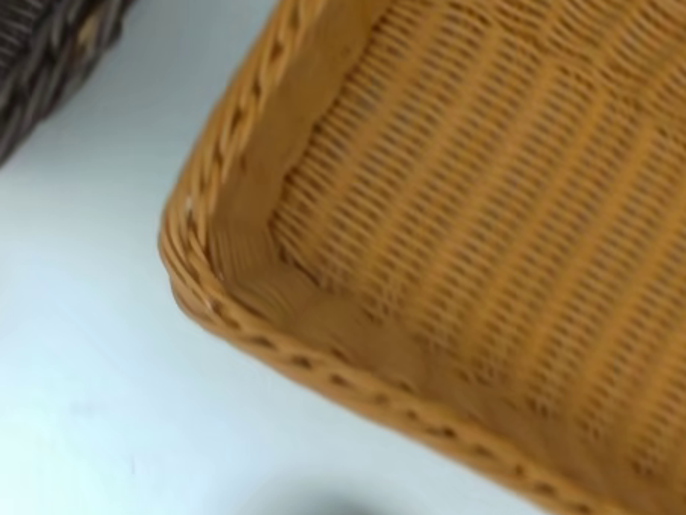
Query: What distance is the surface at (5, 196) from the camera at (meters)? No need to be exact. Digits only.
Result: 0.34
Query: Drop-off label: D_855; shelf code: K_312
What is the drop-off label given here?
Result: The drop-off label is D_855.
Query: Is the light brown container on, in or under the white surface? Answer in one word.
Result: On
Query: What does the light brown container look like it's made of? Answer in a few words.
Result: Woven wicker
Query: Using depth, how far is the tan basket @ (291, 332) from the surface at (651, 483) (meters)? No need to be exact. Digits only.
Result: 0.16
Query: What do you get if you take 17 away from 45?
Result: It's 28
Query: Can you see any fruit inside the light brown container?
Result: No, there is no fruit to be seen inside it.
